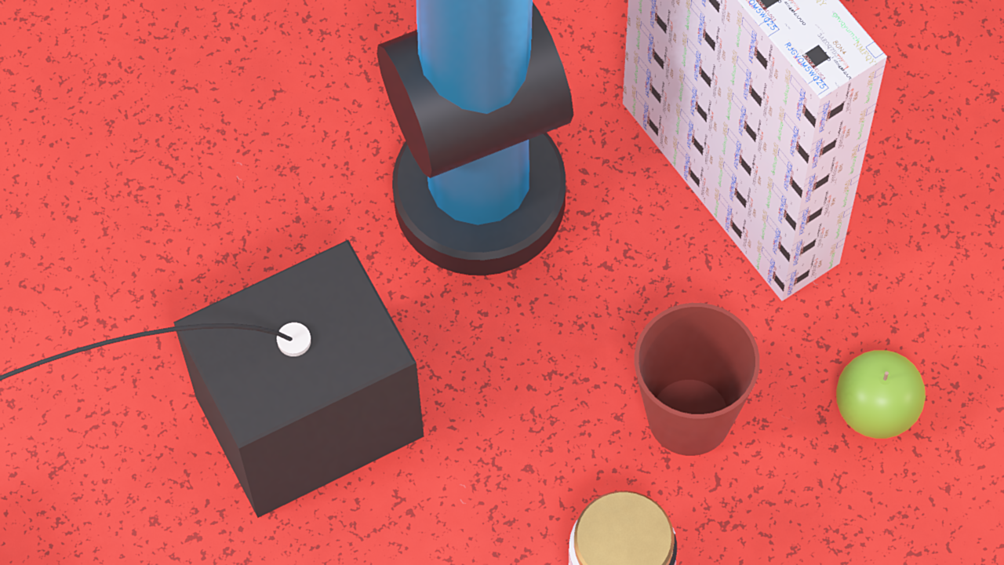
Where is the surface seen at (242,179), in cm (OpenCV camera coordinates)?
(-18.9, -7.5, 207.5)

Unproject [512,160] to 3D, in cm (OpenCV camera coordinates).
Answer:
(0.7, -8.4, 195.0)

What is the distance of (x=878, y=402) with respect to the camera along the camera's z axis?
1940mm

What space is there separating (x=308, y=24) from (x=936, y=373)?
53.3cm

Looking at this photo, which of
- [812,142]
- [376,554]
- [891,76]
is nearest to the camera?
[812,142]

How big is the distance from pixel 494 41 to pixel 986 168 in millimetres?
472

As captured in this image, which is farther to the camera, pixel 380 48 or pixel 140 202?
pixel 140 202

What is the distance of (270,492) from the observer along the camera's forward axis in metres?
1.935

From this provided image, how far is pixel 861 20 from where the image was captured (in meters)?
2.123

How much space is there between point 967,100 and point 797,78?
0.367 metres

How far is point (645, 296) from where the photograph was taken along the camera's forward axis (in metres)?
2.033

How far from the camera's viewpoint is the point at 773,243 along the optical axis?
1975 millimetres

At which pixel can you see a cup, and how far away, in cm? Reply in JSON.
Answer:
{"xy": [695, 375], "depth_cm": 199.6}

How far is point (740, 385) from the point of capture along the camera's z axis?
6.395ft

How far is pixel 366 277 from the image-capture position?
1.889 m

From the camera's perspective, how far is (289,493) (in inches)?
76.95

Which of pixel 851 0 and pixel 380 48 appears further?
pixel 851 0

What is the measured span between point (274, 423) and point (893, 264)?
1.580 ft
